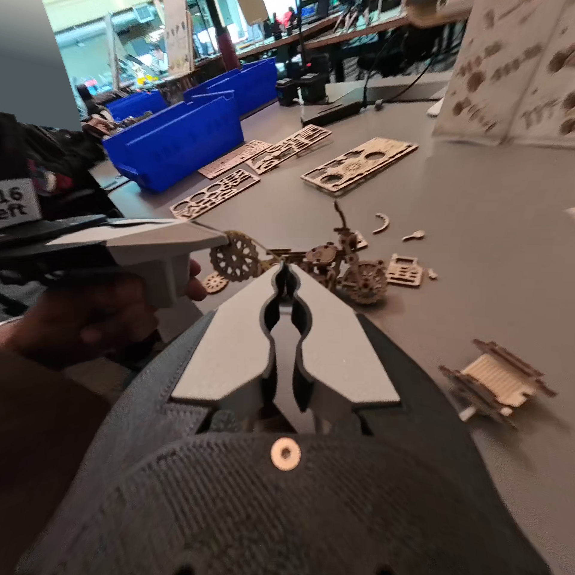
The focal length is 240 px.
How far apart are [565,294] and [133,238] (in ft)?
0.967

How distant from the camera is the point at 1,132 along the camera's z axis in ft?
0.493

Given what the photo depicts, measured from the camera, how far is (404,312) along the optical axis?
202mm

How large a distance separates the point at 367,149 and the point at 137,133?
59.0 cm

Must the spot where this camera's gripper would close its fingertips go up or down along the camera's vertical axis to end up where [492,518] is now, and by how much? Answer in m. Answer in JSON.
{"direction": "down", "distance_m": 0.057}

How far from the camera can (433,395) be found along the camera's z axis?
66 millimetres

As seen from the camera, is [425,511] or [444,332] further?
[444,332]

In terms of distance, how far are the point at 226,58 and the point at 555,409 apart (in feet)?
4.347

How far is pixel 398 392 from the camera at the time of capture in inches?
2.61

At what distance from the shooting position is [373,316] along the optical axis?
20.7 cm

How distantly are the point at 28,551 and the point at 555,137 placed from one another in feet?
1.836

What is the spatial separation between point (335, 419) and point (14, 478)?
0.187 metres

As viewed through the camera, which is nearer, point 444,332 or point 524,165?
point 444,332

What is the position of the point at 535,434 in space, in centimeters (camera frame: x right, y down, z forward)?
(13.7, 8.1, 13.3)

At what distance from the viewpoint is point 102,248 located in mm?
132

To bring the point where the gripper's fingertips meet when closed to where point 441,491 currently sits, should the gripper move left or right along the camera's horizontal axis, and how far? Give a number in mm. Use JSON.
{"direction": "right", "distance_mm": 29}

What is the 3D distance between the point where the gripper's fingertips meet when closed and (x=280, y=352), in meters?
0.090

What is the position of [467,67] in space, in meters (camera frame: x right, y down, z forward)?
(0.233, -0.284, 0.312)

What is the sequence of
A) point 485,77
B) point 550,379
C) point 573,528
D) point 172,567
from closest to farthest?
point 172,567 → point 573,528 → point 550,379 → point 485,77

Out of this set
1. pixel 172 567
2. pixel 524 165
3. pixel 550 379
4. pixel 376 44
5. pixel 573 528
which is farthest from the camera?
pixel 376 44

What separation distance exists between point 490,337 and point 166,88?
1.302m

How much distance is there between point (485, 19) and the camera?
287mm

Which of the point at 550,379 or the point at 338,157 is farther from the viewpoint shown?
the point at 338,157

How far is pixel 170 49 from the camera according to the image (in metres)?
1.099

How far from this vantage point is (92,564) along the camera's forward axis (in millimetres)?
37

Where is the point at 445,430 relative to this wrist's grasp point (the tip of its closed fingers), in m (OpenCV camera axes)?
(0.038, 0.049, -0.095)

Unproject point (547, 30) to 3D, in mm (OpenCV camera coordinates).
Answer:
(286, -282, 265)
